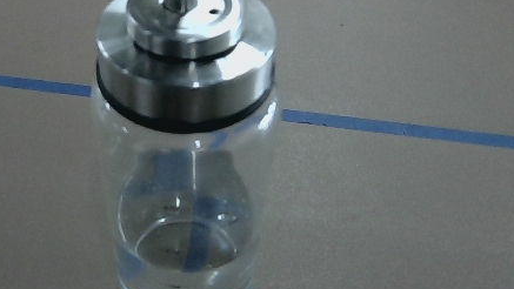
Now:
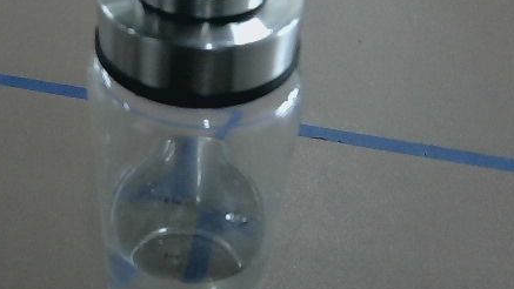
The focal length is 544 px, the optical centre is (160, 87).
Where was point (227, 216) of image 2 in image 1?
[219, 216]
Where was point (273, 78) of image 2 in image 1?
[253, 102]
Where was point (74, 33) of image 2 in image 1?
[70, 31]
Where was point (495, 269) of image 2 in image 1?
[467, 237]
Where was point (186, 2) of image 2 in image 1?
[173, 47]
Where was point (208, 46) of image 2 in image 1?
[195, 84]
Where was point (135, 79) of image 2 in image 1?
[131, 109]
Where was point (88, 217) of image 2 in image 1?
[95, 209]
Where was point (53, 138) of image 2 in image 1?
[57, 135]
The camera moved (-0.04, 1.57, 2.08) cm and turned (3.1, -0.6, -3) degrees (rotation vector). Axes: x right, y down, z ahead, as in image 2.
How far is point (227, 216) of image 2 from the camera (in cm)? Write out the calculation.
Same point in image 1: (219, 216)
Lens distortion: small
Without the rotation = (219, 216) rotated by (-3.1, 0.6, 3) degrees = (218, 251)
Parallax in y = 251 − 216 = 35 px
Pixels from centre = 251 − 87 = 164 px
Depth = (focal length × move down − pixels from centre × move ahead) / parallax = (544 × 1.57 − 164 × 2.08) / 35 = (854.08 − 341.12) / 35 = 512.96 / 35 = 14.7 cm
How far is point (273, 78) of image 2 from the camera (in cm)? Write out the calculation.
Same point in image 1: (253, 102)
Lens distortion: small
Without the rotation = (253, 102) rotated by (-3.1, 0.6, 3) degrees = (257, 137)
Parallax in y = 137 − 78 = 59 px
Pixels from centre = 137 − 87 = 50 px
Depth = (focal length × move down − pixels from centre × move ahead) / parallax = (544 × 1.57 − 50 × 2.08) / 59 = (854.08 − 104) / 59 = 750.08 / 59 = 12.7 cm
